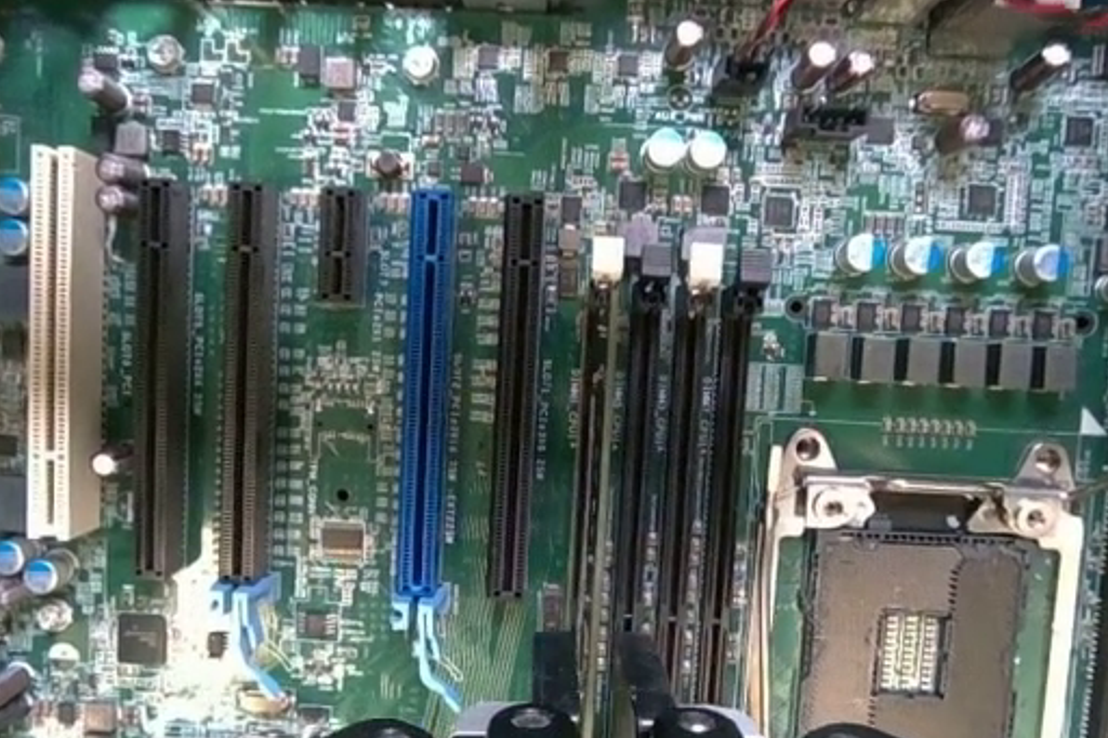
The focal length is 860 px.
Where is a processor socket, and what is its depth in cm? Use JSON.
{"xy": [909, 635], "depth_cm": 19.7}
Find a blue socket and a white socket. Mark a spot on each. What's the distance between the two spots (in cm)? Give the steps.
Blue socket: pixel (423, 388), depth ≈ 19.0 cm
White socket: pixel (63, 343), depth ≈ 18.2 cm
Offset across the image ≈ 7.7 cm
Depth offset = 19.0 − 18.2 = 0.8 cm
Total distance = √(offset across the image² + depth offset²) = √(7.7² + 0.8²) = 7.7 cm
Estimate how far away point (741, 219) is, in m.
0.192
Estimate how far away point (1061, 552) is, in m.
0.196
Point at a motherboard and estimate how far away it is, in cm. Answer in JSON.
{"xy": [336, 475], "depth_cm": 19.8}
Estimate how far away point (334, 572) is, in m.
0.199
